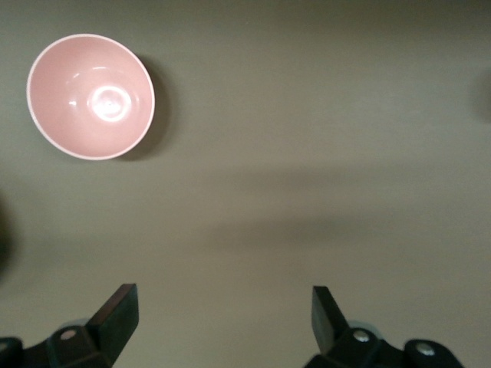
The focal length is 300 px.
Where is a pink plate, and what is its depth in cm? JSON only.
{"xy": [90, 97], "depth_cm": 36.4}
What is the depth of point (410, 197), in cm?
44.2
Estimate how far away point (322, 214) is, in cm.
42.9
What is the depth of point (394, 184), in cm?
43.6
